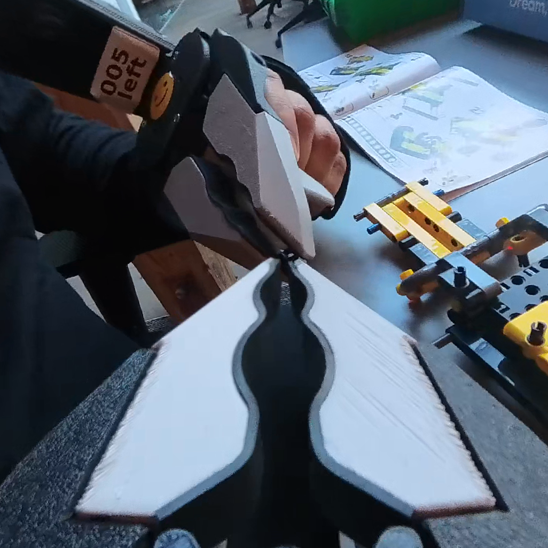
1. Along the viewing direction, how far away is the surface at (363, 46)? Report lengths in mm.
579 millimetres from the camera.
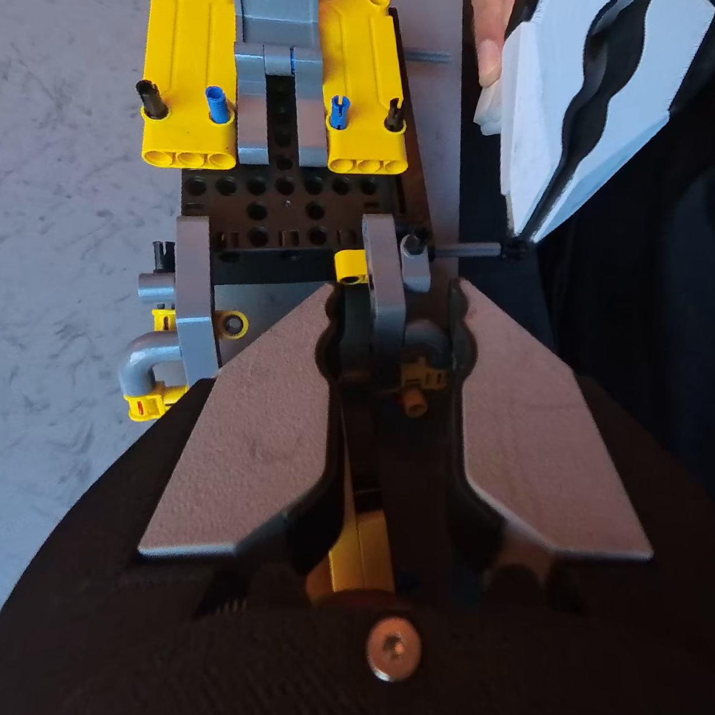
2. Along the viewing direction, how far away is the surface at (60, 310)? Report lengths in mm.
144 millimetres from the camera.
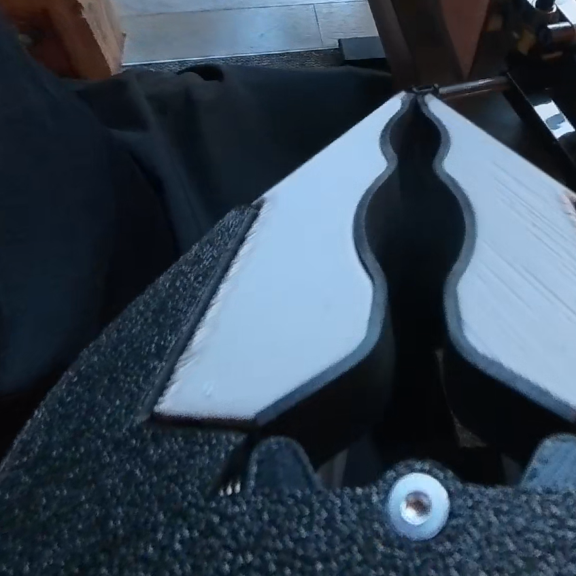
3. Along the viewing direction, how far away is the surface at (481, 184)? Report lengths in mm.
94 millimetres from the camera.
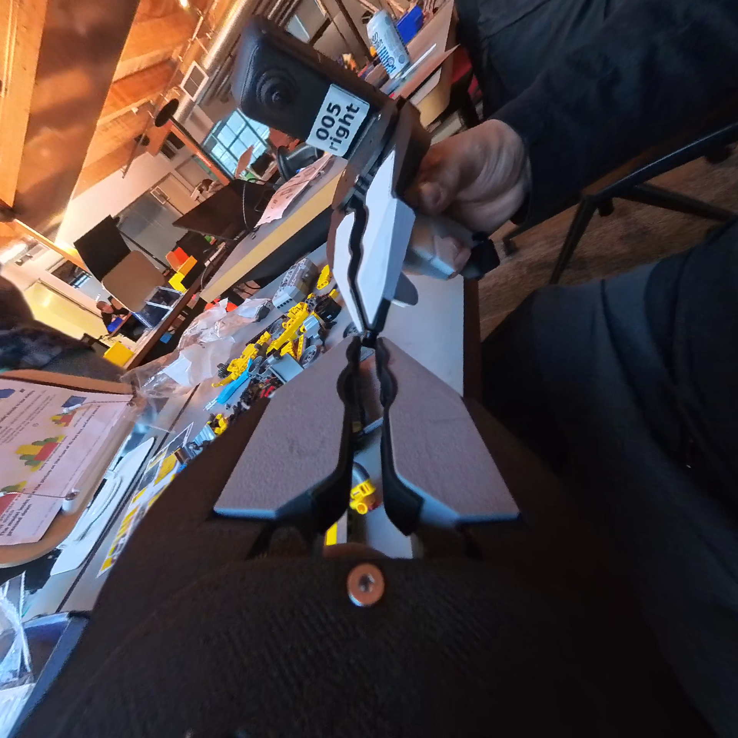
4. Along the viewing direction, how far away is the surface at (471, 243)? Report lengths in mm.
232 millimetres from the camera.
